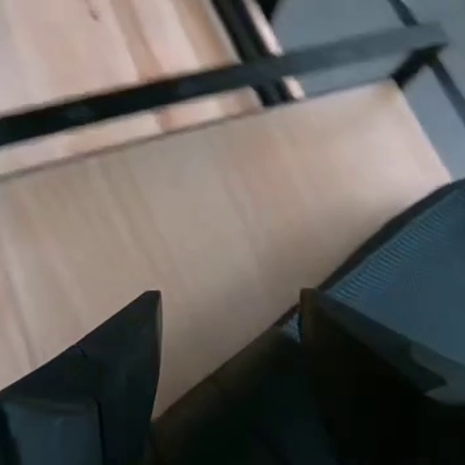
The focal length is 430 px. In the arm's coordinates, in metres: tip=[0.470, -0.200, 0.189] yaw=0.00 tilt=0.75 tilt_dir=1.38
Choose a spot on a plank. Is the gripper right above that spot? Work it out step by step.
Plank: pixel (202, 222)
Where the gripper would land: (204, 332)
Offset right in the image ≈ -0.001 m
Offset up in the image ≈ 0.042 m
Image right, in the arm's axes = (cos(yaw), sin(yaw)) = (cos(0.00), sin(0.00)) = (1.000, 0.000)
Image up, in the arm's axes = (-sin(yaw), cos(yaw)) = (0.000, 1.000)
Move = offset right · image right + offset up · image up = -0.001 · (1.000, 0.000) + 0.042 · (0.000, 1.000) = (-0.001, 0.042) m
Target = tip + move = (0.470, -0.200) + (-0.001, 0.042) = (0.469, -0.158) m
Length of the move = √((-0.001)² + 0.042²) = 0.042 m
Lined up (within 0.02 m)? 0.042 ≥ 0.02, so no
